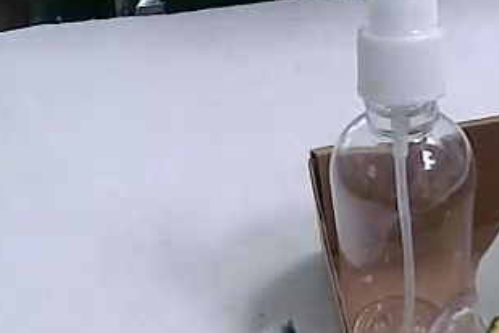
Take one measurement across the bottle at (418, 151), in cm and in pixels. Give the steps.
Actual span ≈ 4.0 cm
Edges: (335, 151), (470, 151)
Apparent span = 470 − 335 = 135 px
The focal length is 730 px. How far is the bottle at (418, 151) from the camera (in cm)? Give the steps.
Distance from the camera = focal length × actual span / apparent span = 730 × 4.0 / 135 = 21.6 cm
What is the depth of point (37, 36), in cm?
47.3
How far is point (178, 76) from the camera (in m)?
0.426
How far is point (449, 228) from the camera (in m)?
0.220
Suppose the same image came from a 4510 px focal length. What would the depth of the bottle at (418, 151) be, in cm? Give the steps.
Distance from the camera = focal length × actual span / apparent span = 4510 × 4.0 / 135 = 133.6 cm
